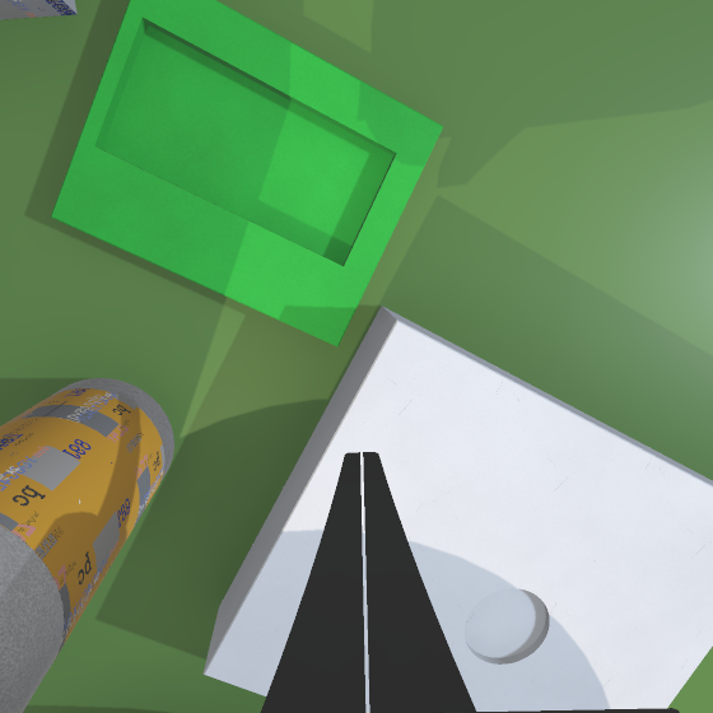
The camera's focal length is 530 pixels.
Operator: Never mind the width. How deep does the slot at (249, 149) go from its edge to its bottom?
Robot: 0.7 cm
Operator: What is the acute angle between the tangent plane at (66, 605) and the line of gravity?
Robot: 1°
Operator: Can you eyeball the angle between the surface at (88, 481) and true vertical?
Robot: 0°
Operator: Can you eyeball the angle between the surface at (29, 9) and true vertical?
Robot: 0°
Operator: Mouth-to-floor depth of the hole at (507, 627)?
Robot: 0.3 cm
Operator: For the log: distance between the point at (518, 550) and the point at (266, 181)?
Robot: 16.6 cm
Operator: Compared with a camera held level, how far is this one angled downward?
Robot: 76°
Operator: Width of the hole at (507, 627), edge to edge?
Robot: 3.4 cm
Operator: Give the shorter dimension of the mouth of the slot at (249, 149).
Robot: 4.4 cm
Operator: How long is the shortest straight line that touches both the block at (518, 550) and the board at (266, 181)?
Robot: 0.9 cm
